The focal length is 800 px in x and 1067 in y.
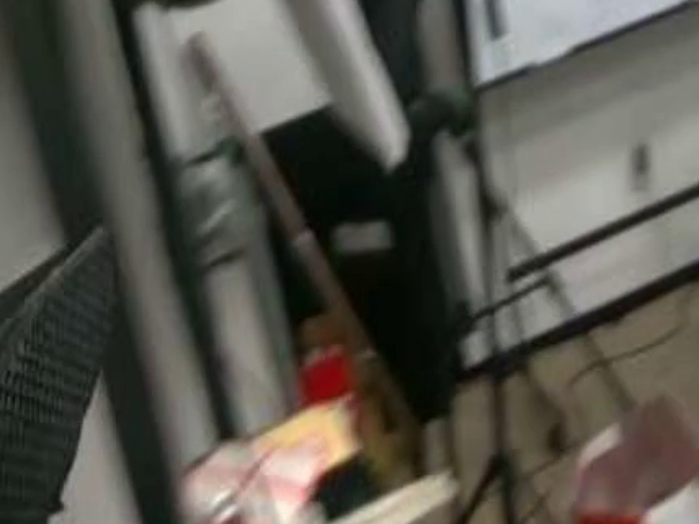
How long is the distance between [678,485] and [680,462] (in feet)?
0.17

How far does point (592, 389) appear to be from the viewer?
2445 millimetres

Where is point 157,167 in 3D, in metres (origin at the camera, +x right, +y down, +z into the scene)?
(-0.267, -0.101, 1.113)

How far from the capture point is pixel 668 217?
2771 millimetres

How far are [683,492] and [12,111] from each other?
1220 millimetres

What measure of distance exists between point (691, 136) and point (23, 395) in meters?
2.94

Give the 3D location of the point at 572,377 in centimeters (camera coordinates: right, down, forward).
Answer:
(70.9, 27.2, 253.3)

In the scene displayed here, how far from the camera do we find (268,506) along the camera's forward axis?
1.03 m

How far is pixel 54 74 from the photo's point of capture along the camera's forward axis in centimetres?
57.9

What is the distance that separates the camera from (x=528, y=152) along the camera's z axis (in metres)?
2.65

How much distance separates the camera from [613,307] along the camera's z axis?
9.187 feet

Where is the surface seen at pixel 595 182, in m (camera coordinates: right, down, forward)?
(0.853, -0.210, 2.714)

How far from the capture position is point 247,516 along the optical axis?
40.61 inches

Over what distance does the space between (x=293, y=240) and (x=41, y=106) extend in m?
1.95

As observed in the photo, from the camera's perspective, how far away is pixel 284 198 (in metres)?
2.44

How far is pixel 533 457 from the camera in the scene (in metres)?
2.17

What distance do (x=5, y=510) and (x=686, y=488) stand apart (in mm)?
1509
